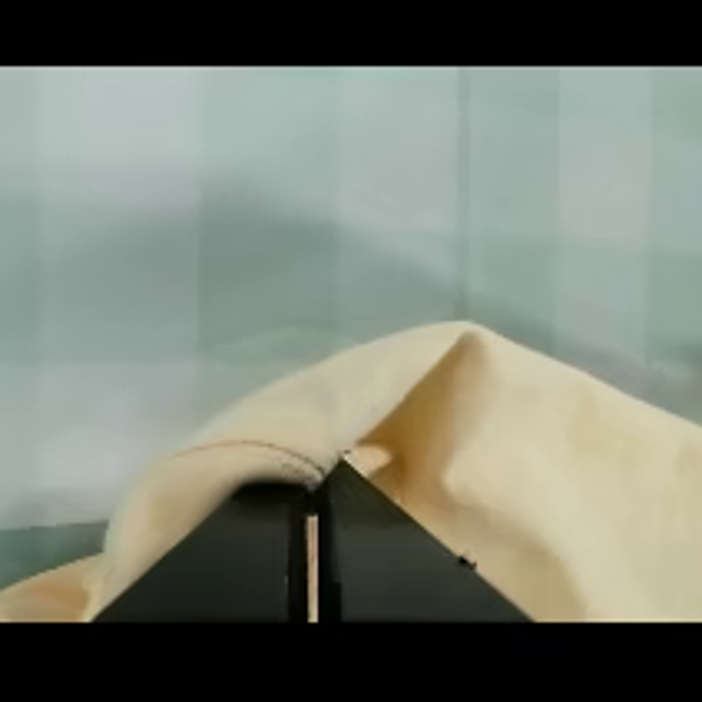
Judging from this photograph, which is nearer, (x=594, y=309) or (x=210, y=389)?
(x=210, y=389)

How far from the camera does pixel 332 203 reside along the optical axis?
222mm

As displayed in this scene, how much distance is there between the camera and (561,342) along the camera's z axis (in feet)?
0.853

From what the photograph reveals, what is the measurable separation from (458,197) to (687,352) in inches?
4.27

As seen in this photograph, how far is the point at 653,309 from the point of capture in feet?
0.915

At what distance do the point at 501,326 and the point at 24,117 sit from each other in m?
0.147

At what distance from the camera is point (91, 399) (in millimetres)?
192

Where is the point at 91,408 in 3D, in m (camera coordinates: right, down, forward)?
(-0.063, 0.014, 0.192)

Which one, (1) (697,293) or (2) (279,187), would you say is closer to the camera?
(2) (279,187)

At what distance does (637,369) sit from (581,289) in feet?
0.120

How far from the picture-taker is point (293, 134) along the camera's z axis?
0.217 meters

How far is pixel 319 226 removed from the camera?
220 millimetres

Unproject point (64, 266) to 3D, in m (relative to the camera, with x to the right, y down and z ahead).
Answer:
(-0.069, -0.020, 0.189)

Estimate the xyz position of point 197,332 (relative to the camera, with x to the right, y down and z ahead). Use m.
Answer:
(-0.040, -0.005, 0.204)

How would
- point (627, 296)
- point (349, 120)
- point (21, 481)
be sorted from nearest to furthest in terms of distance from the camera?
point (21, 481) < point (349, 120) < point (627, 296)

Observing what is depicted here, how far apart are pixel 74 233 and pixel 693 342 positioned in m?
0.214

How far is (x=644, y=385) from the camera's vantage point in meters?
0.277

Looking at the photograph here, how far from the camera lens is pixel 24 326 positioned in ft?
0.606

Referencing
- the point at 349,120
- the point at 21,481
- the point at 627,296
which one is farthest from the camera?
the point at 627,296

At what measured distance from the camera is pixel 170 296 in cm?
20.1

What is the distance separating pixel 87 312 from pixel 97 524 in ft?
0.170

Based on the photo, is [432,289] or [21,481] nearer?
[21,481]

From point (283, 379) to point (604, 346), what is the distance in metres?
0.116
